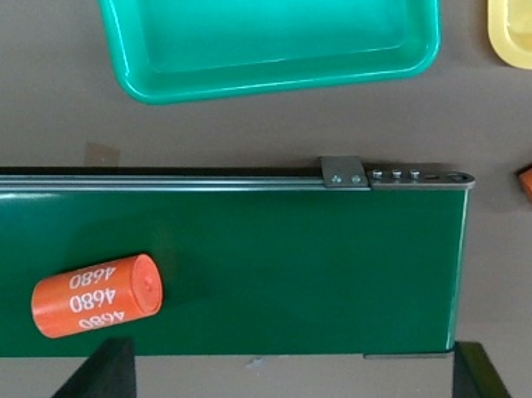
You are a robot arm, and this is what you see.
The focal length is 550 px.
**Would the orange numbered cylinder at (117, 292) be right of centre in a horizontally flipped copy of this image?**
yes

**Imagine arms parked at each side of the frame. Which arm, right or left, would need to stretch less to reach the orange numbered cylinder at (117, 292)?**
left

